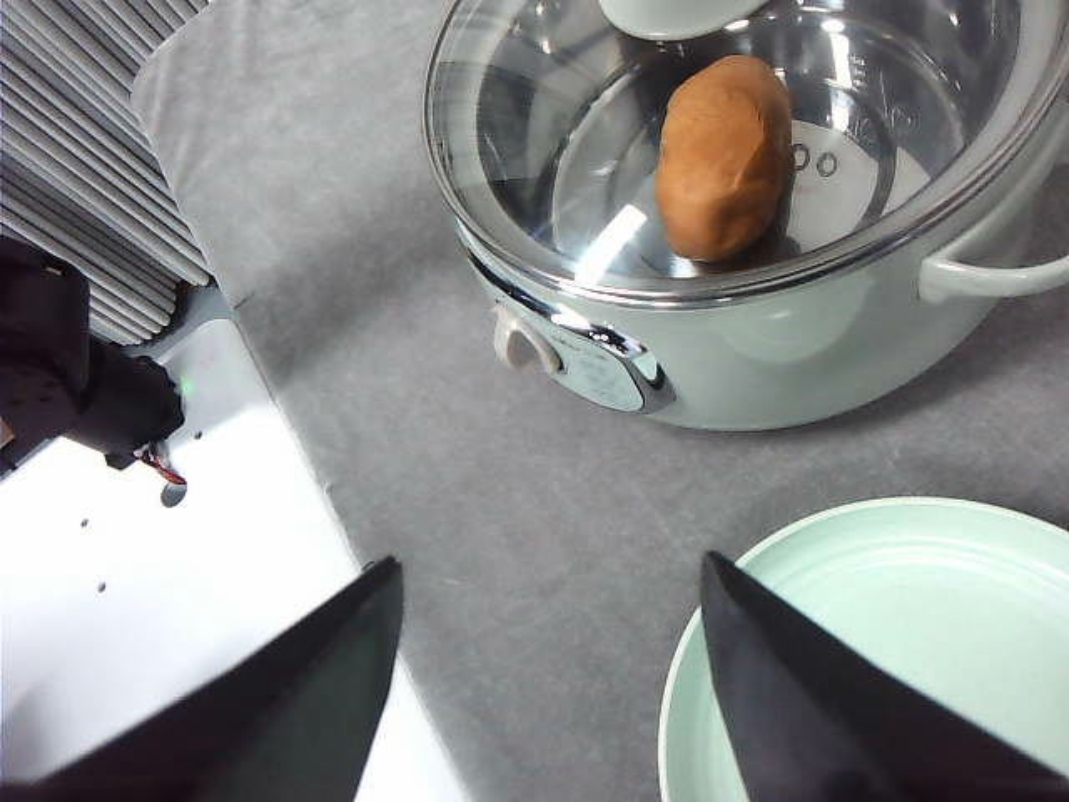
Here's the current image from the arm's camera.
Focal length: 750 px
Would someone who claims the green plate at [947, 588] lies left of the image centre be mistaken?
yes
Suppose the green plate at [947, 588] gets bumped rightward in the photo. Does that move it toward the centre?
no
